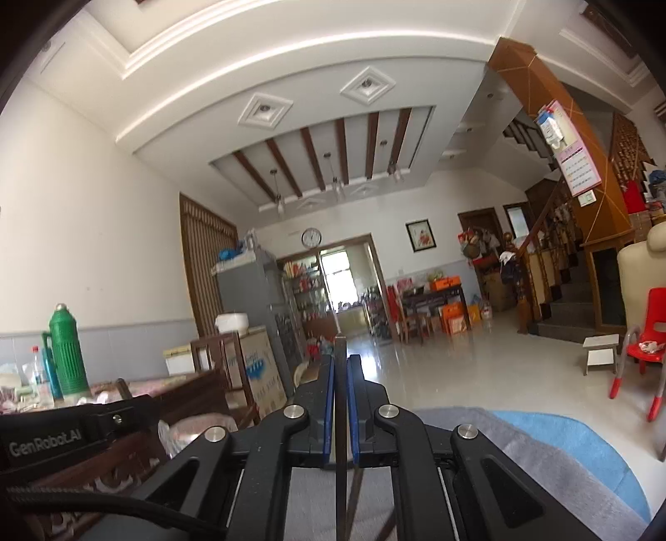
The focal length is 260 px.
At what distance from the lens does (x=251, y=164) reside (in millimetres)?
2602

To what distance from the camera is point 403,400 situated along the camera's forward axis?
6.353ft

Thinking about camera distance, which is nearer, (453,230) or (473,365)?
(473,365)

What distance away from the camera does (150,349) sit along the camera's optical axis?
59.58 inches

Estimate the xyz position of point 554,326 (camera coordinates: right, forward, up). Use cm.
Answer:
(215.3, 184.7, -32.5)

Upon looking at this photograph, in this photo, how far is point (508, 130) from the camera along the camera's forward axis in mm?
3170

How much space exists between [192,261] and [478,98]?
3927 millimetres

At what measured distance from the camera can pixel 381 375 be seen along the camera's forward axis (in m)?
2.76

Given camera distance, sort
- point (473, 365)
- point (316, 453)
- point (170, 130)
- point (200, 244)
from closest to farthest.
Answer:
point (316, 453) → point (170, 130) → point (473, 365) → point (200, 244)

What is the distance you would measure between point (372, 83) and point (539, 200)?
14.400ft

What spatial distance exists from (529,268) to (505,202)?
9.370 ft

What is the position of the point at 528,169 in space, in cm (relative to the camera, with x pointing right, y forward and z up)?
(373.8, 350.8, 242.2)

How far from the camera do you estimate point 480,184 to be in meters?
4.26

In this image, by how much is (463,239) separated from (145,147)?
4.96 metres

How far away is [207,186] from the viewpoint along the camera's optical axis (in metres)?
2.59

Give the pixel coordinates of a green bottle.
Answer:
(67, 354)

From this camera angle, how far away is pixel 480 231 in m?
4.30

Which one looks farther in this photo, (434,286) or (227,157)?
(434,286)
